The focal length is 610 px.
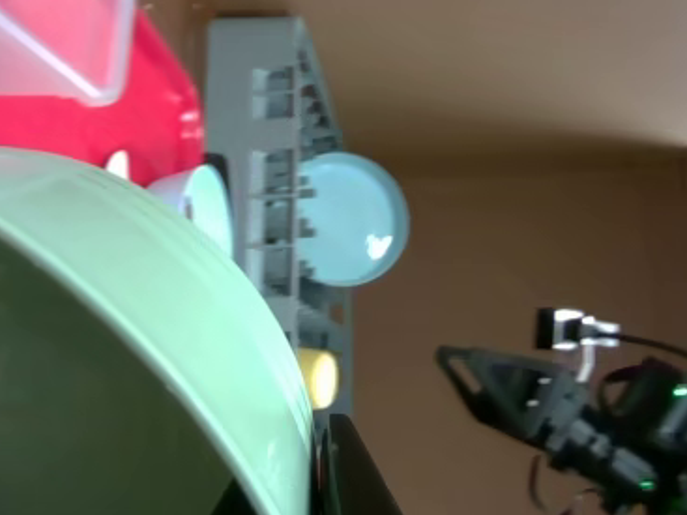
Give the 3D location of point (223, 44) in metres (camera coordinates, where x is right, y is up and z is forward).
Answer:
(-0.131, 0.233, 0.646)

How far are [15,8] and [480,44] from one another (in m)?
0.606

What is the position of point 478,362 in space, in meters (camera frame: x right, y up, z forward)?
(0.112, -0.087, 0.520)

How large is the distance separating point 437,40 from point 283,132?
0.837ft

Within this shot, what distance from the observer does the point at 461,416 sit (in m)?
1.155

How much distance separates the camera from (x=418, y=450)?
1.151m

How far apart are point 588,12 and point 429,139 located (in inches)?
14.70

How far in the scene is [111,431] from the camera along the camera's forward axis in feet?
0.406

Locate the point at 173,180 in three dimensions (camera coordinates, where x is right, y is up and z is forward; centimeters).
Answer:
(-13.2, 5.9, 46.1)

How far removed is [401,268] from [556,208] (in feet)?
1.061

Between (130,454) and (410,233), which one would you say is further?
(410,233)

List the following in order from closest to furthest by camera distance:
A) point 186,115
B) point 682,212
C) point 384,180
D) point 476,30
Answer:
point 186,115 < point 476,30 < point 384,180 < point 682,212

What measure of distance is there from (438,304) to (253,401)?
1135 millimetres

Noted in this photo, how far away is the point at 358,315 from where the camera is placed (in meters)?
1.202

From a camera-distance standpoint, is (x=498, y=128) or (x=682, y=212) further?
(x=682, y=212)

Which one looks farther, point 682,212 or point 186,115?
point 682,212

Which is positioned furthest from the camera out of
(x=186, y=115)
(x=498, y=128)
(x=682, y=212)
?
(x=682, y=212)

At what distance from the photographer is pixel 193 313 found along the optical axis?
0.255 ft

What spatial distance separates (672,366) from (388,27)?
1.542 ft

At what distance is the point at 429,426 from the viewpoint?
3.795ft

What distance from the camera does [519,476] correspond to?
3.701ft

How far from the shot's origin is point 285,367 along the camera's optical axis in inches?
3.79

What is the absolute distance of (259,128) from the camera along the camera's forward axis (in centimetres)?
62.8
